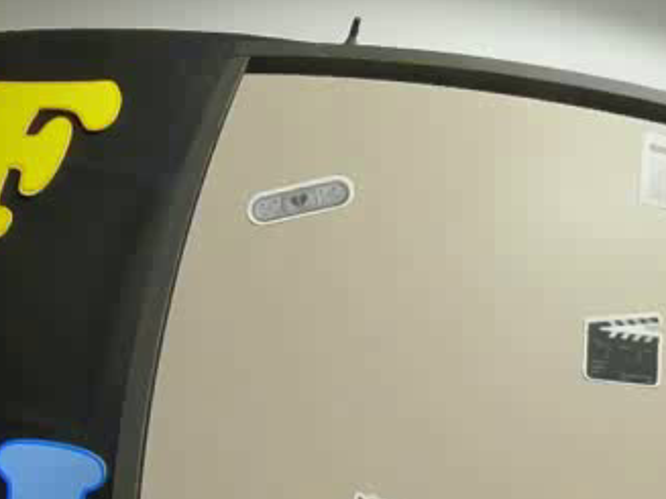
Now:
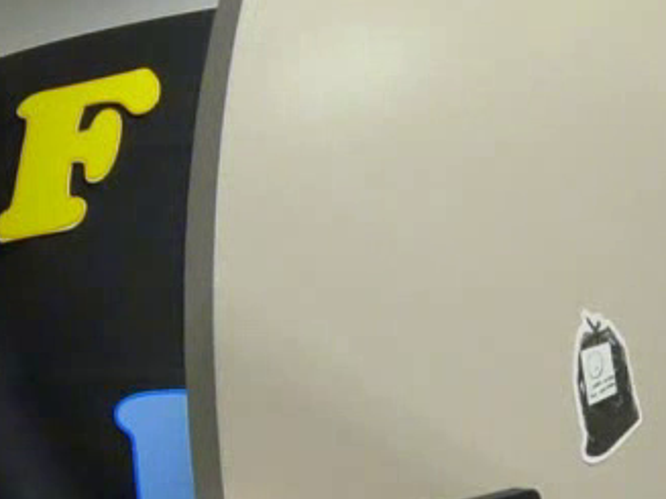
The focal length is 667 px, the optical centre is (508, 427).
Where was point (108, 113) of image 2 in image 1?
[61, 121]
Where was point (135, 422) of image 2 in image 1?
[15, 470]
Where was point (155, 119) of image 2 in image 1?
[107, 139]
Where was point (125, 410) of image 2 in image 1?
[7, 454]
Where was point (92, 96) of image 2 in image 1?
[50, 99]
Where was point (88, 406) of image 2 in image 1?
out of view
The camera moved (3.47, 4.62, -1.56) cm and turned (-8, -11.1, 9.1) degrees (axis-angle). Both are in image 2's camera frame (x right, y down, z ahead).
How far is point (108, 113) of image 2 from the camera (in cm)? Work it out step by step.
In image 1: (61, 121)
Lens distortion: too large to triangulate
Depth by eye ≈ 78.3 cm
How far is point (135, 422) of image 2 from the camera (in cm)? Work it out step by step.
In image 1: (15, 470)
Lens distortion: too large to triangulate
Depth by eye ≈ 79.2 cm
